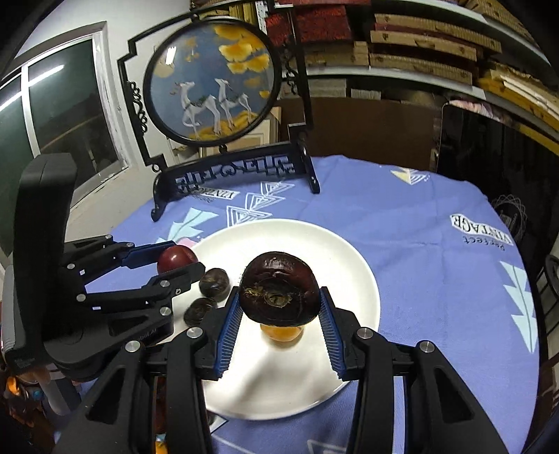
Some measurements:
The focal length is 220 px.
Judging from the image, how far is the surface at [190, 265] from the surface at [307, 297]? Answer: 4.2 inches
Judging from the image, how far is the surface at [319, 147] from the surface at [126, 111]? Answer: 47.1 inches
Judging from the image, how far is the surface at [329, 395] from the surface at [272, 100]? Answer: 18.6 inches
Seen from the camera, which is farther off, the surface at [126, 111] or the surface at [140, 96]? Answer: The surface at [126, 111]
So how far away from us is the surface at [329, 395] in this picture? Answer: 5.2 inches
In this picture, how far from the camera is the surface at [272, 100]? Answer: 14.7 inches
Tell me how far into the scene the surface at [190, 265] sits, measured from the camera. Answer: 6.4 inches
